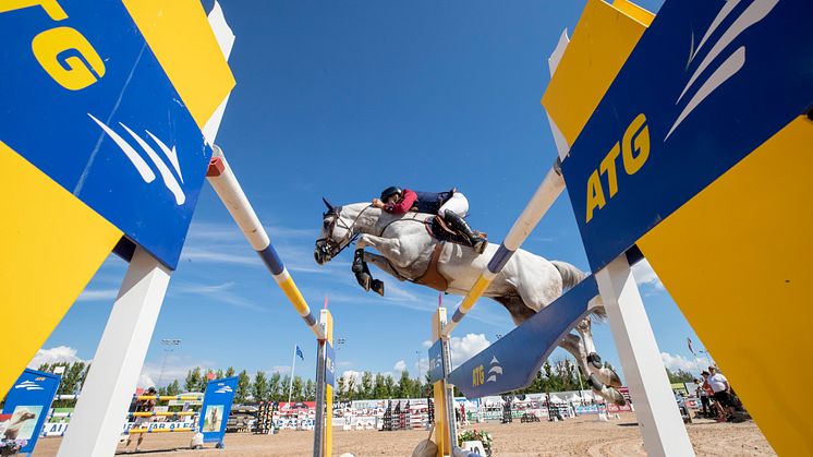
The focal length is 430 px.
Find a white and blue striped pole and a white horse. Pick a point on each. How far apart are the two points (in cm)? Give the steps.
White and blue striped pole: pixel (256, 233), depth ≈ 230.2 cm
White horse: pixel (460, 273), depth ≈ 345.5 cm
Gap in the image plane ≈ 128.8 cm
Depth gap = 345.5 - 230.2 = 115.3 cm
Distance = √(gap in the image plane² + depth gap²) = √(128.8² + 115.3²) = 172.9 cm
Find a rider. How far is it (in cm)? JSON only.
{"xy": [433, 205], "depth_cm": 419.4}
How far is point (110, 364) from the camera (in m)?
1.249
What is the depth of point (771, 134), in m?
0.974
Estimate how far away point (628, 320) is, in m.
1.387
